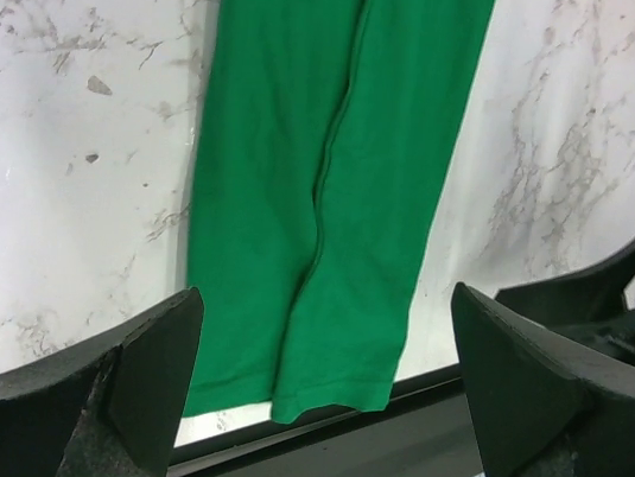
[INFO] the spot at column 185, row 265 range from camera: 26cm
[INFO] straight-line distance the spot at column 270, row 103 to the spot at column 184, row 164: 6cm
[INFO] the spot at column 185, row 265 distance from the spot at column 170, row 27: 12cm
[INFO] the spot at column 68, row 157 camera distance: 22cm
